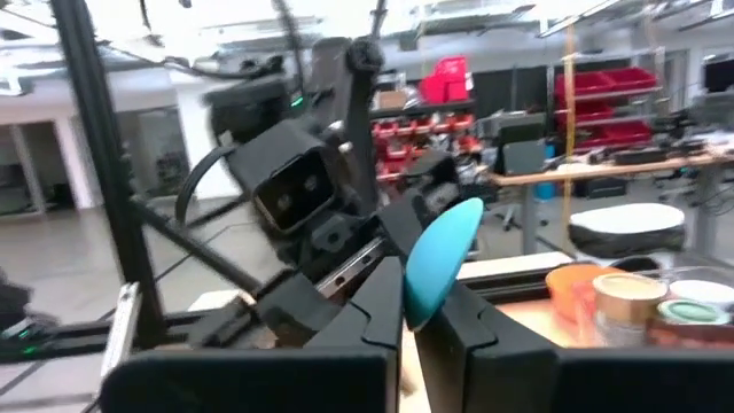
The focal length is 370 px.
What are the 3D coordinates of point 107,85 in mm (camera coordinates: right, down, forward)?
(-359, -170, 506)

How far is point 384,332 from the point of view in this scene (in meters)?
0.06

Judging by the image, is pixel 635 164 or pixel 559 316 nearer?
pixel 559 316

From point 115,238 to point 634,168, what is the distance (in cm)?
231.4

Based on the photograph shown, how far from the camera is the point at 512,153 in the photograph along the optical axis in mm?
2055

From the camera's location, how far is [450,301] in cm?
7.6

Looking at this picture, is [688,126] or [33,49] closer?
[688,126]

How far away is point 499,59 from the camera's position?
175.78 inches

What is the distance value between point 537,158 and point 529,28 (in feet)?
10.46

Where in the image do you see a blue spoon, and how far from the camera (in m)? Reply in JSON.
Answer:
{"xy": [442, 263], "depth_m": 0.080}

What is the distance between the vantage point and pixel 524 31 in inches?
174.57

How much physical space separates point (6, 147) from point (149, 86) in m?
1.82

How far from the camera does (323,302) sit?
0.614 feet

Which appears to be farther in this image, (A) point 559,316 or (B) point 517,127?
(B) point 517,127

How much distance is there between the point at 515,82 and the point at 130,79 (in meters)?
4.65

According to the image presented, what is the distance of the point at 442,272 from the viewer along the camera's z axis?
78 mm

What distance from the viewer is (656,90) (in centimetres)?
371.8

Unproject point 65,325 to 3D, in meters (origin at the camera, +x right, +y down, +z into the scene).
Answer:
(-0.511, 0.195, 0.622)
